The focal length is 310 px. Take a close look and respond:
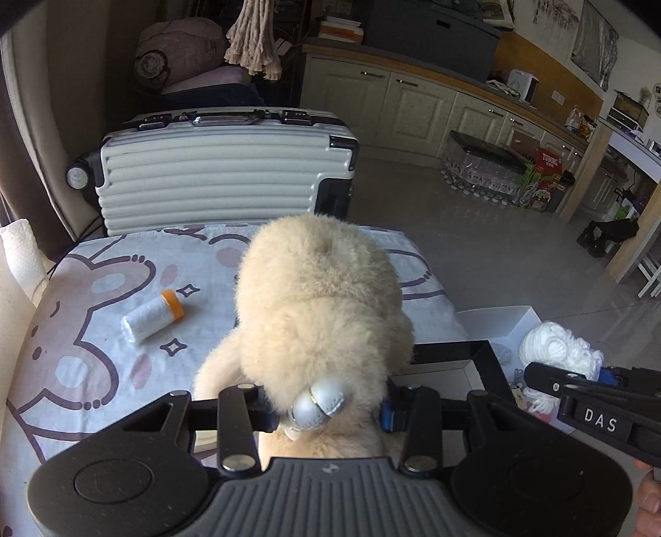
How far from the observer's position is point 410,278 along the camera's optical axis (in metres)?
0.528

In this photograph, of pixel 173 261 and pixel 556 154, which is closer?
pixel 173 261

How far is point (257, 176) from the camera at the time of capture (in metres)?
0.486

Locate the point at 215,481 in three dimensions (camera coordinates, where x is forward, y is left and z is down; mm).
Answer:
(54, 24, 38)

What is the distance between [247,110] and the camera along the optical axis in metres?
0.484

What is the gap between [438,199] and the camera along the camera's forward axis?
119.1cm

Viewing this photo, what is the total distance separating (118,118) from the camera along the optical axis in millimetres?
527

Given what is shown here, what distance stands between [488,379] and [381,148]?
126.3 cm

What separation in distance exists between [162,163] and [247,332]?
45.9 cm

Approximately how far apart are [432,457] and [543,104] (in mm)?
2793

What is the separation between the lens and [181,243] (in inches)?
19.11

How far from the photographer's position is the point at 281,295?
113 mm

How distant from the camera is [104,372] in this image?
0.314 meters

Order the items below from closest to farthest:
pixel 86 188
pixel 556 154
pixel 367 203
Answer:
pixel 86 188
pixel 367 203
pixel 556 154

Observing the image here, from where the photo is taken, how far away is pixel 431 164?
1.406m

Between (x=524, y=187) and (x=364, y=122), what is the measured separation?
878 mm

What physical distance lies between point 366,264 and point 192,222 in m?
0.494

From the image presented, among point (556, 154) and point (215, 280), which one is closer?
point (215, 280)

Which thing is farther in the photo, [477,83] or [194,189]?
[477,83]

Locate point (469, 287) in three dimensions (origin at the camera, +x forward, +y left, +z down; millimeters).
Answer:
(820, -400, -41)

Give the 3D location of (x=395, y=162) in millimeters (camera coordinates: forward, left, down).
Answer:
(1381, -324, -683)

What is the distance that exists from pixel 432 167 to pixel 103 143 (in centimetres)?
146.3

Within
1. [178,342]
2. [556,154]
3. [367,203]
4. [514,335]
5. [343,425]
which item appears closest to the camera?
[343,425]
